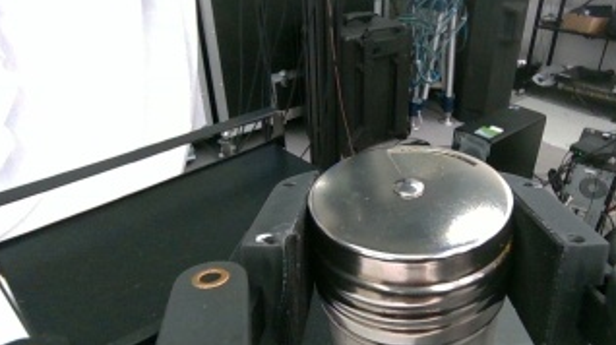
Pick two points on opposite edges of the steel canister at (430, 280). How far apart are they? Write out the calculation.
Real size ≈ 3.7 cm
Edge pixels: (316, 280), (506, 280)
Apparent size = 506 − 316 = 190 px
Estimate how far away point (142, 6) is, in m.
1.498
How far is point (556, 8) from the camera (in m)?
2.812
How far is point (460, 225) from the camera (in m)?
0.076
